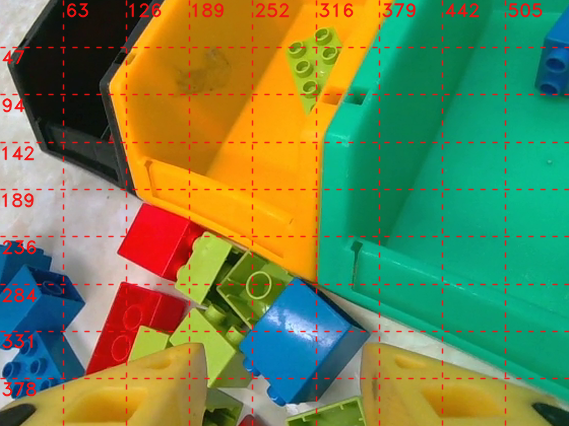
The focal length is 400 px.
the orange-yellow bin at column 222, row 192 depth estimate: 18.5cm
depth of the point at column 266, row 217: 17.2cm
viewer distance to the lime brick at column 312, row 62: 22.2cm
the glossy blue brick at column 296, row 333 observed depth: 15.9cm
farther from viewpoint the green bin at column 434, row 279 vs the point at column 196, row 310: the point at column 196, row 310
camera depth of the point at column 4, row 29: 48.8cm
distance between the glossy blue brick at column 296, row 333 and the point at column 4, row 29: 55.6cm
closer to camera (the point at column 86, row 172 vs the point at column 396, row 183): the point at column 396, row 183
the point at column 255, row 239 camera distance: 18.0cm
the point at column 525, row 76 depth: 18.7cm
